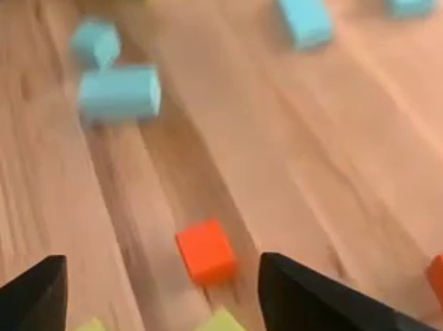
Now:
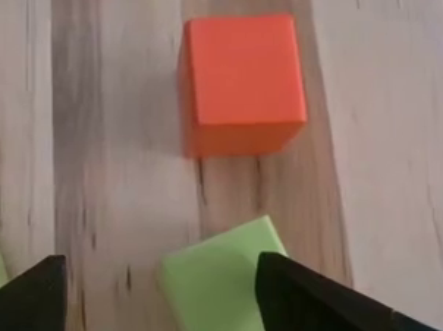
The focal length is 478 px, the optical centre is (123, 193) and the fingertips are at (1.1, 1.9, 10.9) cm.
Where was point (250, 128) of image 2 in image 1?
[214, 269]
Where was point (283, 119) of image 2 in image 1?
[225, 262]
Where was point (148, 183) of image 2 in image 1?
[183, 307]
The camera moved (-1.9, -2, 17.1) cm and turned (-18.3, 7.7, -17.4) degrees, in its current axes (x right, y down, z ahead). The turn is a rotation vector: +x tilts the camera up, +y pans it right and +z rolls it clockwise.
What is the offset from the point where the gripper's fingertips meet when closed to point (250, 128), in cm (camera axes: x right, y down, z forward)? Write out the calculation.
Match in image 1: (214, 269)
Lens distortion: small
Without the rotation = (214, 269) rotated by (18.3, -7.7, 17.4) degrees = (146, 131)
Shift in x = 146 - 250 = -104 px
Pixels from centre = 146 - 123 = 23 px
Depth = (focal length * move right - pixels from centre * move ahead) / shift = (478 * (-1.9) - 23 * 17.1) / (-104) = (-908.2 - 393.3) / (-104) = -1301.5 / (-104) = 12.5 cm
Right of the camera = (x - centre x) * depth / focal length = (250 - 123) * 12.5 / 478 = 3.3 cm
Down from the camera = (y - centre y) * depth / focal length = (128 - 193) * 12.5 / 478 = -1.7 cm
Offset = (right, down, depth) - fingertips = (3.3, -1.7, 12.5) - (1.1, 1.9, 10.9) = (2.2, -3.6, 1.6) cm
Is that point where the fingertips would close? no
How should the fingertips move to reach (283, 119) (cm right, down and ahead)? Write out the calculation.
Match in image 1: (225, 262)
Lens distortion: small
Without the rotation = (225, 262) rotated by (18.3, -7.7, 17.4) degrees = (158, 128)
Shift in x = 158 - 283 = -125 px
Pixels from centre = 158 - 123 = 35 px
Depth = (focal length * move right - pixels from centre * move ahead) / shift = (478 * (-1.9) - 35 * 17.1) / (-125) = (-908.2 - 598.5) / (-125) = -1506.7 / (-125) = 12.1 cm
Right of the camera = (x - centre x) * depth / focal length = (283 - 123) * 12.1 / 478 = 4.1 cm
Down from the camera = (y - centre y) * depth / focal length = (119 - 193) * 12.1 / 478 = -1.9 cm
Offset = (right, down, depth) - fingertips = (4.1, -1.9, 12.1) - (1.1, 1.9, 10.9) = (3.0, -3.8, 1.2) cm
Is that point where the fingertips would close? no
